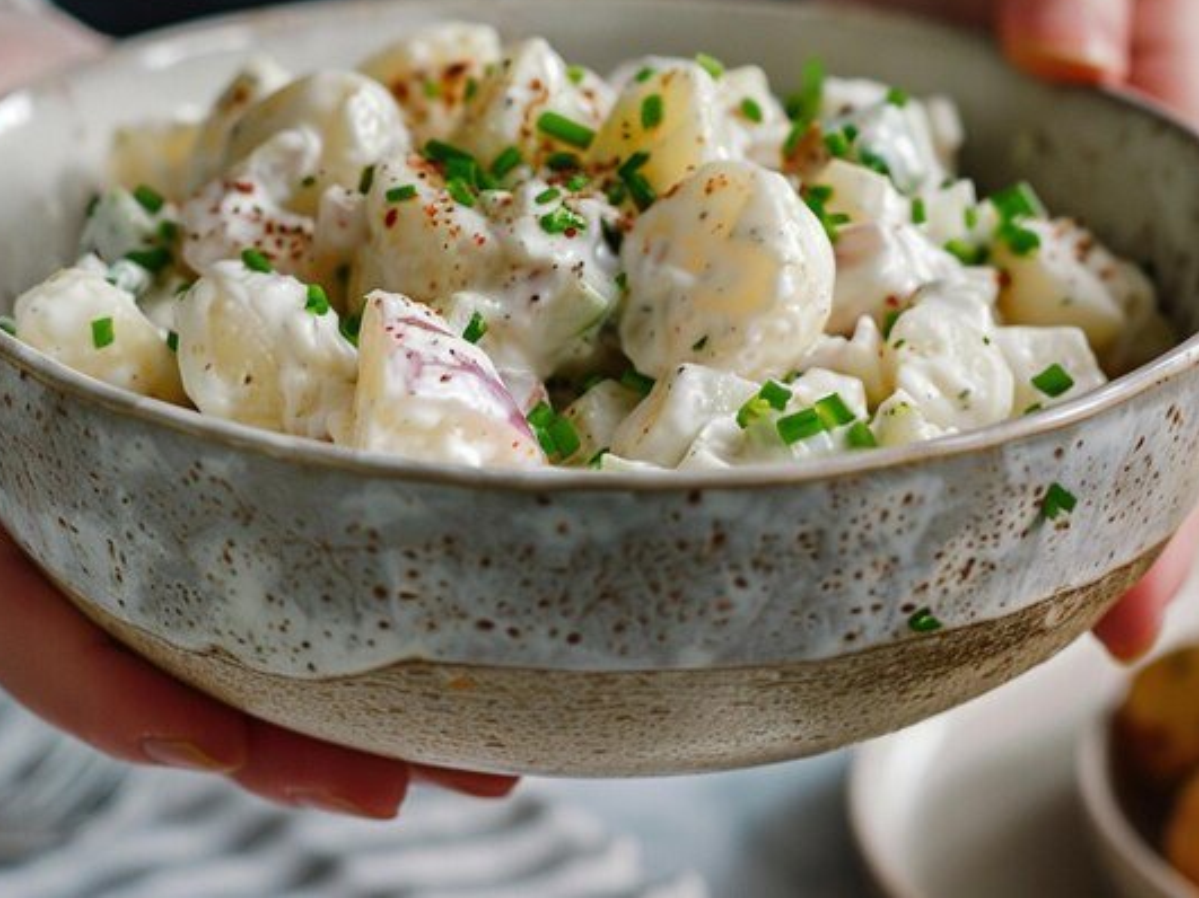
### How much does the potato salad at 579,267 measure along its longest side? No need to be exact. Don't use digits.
Seventeen centimetres.

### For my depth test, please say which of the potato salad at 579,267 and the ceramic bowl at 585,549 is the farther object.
The potato salad.

